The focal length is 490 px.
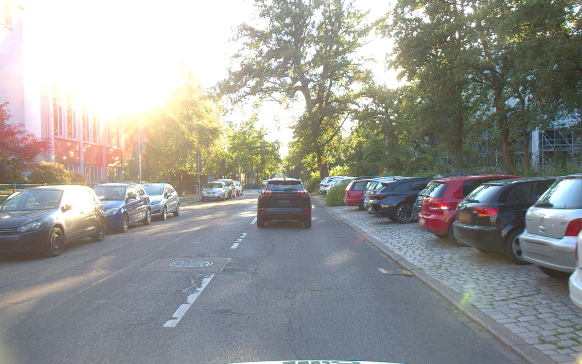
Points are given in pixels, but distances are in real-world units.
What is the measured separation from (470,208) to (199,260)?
501 centimetres

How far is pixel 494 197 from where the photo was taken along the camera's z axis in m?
8.57

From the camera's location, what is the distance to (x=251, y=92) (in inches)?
1714

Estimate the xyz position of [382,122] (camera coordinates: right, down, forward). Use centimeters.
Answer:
(601, -379, 3409)

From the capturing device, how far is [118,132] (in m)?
45.0

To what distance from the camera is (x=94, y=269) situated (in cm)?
829

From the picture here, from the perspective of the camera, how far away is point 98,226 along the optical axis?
13008mm

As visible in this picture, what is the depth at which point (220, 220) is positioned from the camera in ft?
59.5

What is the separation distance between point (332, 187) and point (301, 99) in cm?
1358

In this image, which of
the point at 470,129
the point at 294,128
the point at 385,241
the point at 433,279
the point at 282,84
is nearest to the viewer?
the point at 433,279

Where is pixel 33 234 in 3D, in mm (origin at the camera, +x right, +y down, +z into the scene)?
(-5345, 1083, 9984)

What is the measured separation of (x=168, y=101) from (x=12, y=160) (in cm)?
1875

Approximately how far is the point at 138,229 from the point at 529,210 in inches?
470

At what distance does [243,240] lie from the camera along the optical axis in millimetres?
12060

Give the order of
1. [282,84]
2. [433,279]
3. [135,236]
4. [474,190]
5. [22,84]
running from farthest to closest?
1. [282,84]
2. [22,84]
3. [135,236]
4. [474,190]
5. [433,279]

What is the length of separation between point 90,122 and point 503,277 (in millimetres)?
36701

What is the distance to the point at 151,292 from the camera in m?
6.48

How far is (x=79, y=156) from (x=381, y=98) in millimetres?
22135

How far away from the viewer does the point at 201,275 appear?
7580mm

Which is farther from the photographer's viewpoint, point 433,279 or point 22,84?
point 22,84

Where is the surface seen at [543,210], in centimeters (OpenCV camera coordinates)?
(338, 40, 669)

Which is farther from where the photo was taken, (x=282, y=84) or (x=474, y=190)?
(x=282, y=84)

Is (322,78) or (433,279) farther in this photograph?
(322,78)
